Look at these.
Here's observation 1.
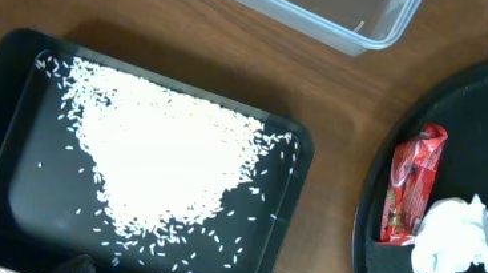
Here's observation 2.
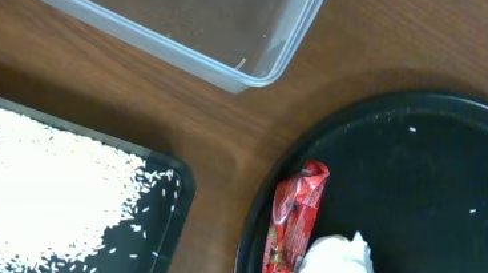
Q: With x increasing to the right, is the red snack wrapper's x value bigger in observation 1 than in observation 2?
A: Yes.
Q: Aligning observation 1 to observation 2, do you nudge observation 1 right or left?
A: Left.
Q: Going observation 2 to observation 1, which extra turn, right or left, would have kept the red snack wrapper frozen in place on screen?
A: Right.
